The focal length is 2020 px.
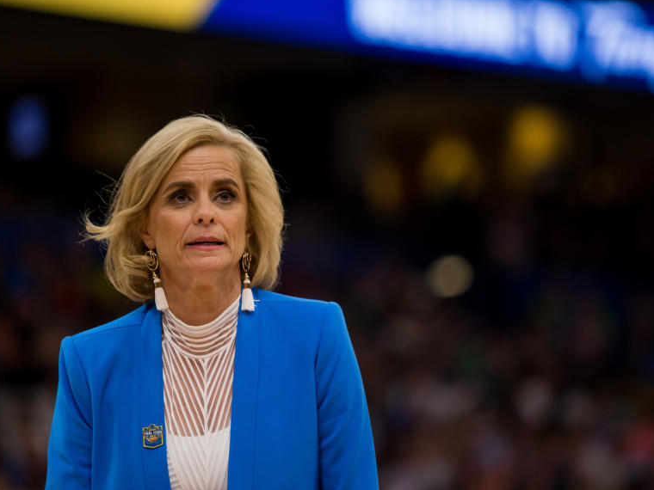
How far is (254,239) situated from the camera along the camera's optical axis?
3.62 m

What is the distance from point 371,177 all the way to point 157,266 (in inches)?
786

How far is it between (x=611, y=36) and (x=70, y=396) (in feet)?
39.3

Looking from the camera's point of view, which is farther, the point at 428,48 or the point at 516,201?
the point at 516,201

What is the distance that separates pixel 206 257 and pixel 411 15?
10432 millimetres

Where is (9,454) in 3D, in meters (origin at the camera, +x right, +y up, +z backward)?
(-1.79, -1.18, -11.42)

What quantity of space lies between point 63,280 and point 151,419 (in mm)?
10543

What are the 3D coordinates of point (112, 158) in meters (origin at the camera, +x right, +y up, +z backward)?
(-2.25, 0.90, -21.13)

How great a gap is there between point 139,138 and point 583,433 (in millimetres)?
8189

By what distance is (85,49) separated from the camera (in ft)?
62.3

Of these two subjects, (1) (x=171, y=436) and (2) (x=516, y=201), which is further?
(2) (x=516, y=201)

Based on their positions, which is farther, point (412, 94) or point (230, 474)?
point (412, 94)

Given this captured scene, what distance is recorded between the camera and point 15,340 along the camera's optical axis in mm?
12185

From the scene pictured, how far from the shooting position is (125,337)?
3464mm

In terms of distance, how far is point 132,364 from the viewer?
3.41 metres

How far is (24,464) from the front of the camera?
11242 millimetres

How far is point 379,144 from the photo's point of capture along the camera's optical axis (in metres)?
24.2

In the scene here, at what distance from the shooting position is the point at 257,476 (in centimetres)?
321

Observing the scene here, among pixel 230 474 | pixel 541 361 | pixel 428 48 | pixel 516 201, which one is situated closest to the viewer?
pixel 230 474

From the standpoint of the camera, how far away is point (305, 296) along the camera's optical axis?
15.9 m

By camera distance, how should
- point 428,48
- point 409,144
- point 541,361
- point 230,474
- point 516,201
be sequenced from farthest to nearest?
1. point 409,144
2. point 516,201
3. point 541,361
4. point 428,48
5. point 230,474

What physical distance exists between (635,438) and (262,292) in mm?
11927

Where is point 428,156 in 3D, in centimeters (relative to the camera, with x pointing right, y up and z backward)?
(125, 110, -2501)
